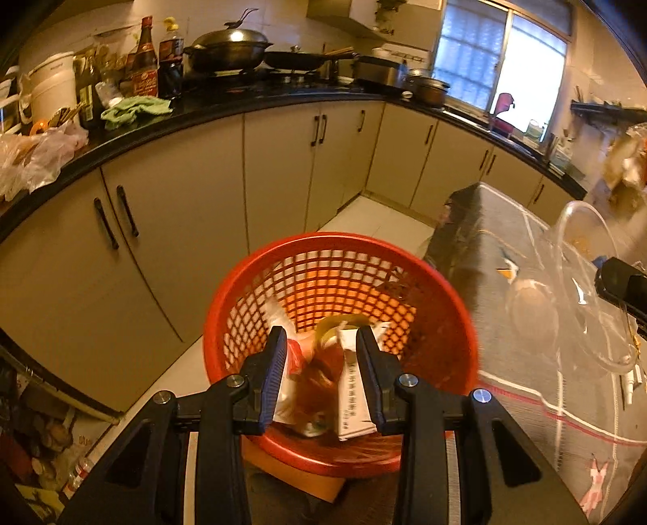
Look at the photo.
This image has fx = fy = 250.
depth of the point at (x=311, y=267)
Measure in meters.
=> About 0.251 m.
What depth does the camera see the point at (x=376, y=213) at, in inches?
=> About 63.6 in.
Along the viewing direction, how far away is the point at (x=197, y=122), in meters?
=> About 0.432 m.
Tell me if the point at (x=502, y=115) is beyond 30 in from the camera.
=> Yep.
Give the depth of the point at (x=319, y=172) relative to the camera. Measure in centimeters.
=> About 105.5 cm.
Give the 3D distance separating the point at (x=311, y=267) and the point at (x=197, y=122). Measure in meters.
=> About 0.456 m.
